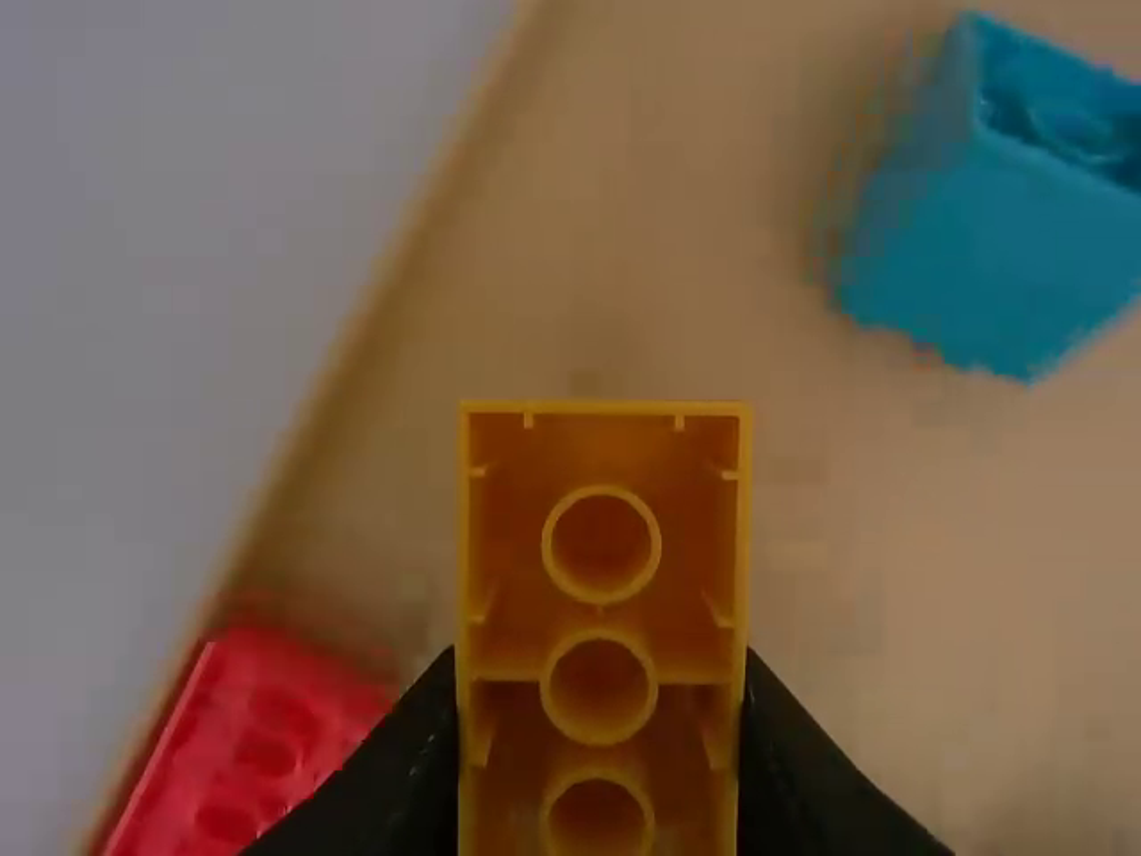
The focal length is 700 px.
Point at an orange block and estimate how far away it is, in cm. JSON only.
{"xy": [599, 650], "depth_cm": 8.3}
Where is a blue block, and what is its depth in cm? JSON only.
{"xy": [992, 241], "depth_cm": 9.2}
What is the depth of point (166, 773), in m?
0.126
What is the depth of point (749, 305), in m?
0.117
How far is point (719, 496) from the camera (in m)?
0.079
